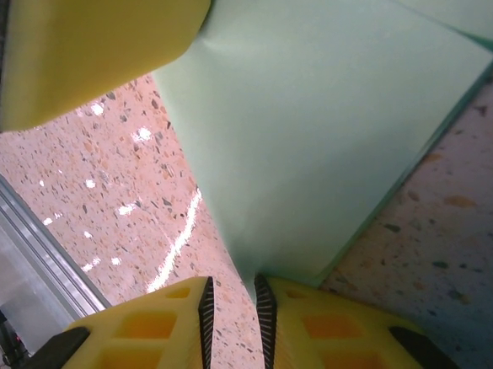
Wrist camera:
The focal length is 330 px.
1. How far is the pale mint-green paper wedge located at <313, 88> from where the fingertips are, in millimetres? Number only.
61
